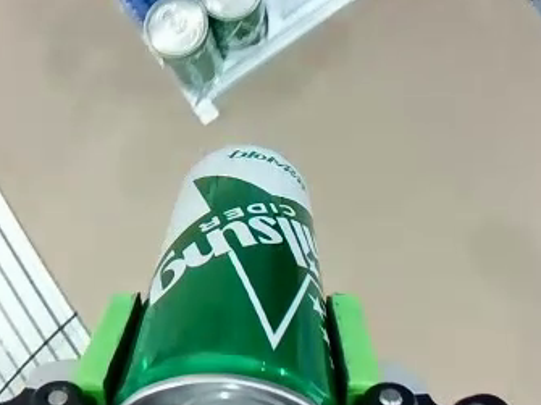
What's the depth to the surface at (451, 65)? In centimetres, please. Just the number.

57.3

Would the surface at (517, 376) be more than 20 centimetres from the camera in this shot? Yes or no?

yes

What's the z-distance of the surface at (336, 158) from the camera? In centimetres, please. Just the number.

57.4

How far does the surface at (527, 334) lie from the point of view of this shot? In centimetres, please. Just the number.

56.6

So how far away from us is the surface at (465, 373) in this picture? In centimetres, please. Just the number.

56.7

